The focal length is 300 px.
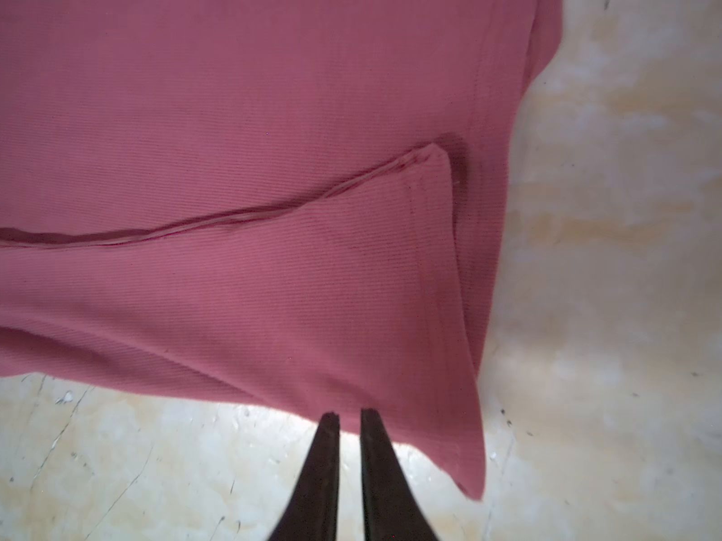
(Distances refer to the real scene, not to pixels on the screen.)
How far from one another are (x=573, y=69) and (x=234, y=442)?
0.24m

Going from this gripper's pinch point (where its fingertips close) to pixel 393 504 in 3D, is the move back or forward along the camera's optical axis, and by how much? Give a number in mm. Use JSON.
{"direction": "back", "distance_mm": 33}

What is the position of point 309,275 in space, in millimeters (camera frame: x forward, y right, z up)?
(140, -24, -2)

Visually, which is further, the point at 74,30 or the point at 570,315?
the point at 74,30

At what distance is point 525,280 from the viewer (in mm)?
140

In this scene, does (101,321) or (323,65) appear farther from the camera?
(101,321)

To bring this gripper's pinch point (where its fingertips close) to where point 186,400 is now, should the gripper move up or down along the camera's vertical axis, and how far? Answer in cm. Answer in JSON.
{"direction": "down", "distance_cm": 2.1}

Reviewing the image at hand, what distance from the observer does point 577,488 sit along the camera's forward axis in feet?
0.47

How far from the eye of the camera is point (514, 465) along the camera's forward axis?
0.480 feet

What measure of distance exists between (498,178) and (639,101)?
61 mm

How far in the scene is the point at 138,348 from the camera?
0.17m

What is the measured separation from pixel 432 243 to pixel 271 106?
9.7 cm

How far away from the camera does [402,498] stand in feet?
0.21

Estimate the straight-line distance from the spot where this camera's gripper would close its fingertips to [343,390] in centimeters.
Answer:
5.5

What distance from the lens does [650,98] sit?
12.8 centimetres

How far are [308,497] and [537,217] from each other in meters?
0.13

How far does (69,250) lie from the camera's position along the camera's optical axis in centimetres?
16.2

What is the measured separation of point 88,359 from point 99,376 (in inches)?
0.45

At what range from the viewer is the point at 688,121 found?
0.414 ft

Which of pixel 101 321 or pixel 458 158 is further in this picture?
pixel 101 321

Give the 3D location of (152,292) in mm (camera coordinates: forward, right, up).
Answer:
(160, -113, -11)

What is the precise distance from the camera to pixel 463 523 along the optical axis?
0.499ft

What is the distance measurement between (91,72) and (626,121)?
26.3 cm

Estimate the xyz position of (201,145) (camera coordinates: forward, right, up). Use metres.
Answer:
(0.148, -0.081, 0.059)

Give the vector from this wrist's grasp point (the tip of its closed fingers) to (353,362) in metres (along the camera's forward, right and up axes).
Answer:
(0.050, 0.001, 0.008)
